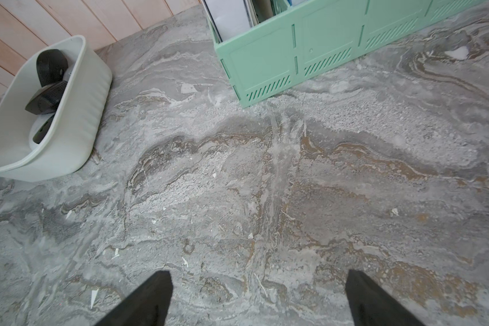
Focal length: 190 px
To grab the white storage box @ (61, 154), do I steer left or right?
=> left
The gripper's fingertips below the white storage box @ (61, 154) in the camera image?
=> yes
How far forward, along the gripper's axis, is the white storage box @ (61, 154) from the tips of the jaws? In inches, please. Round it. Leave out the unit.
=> 8
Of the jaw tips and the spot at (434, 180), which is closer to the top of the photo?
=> the spot at (434, 180)
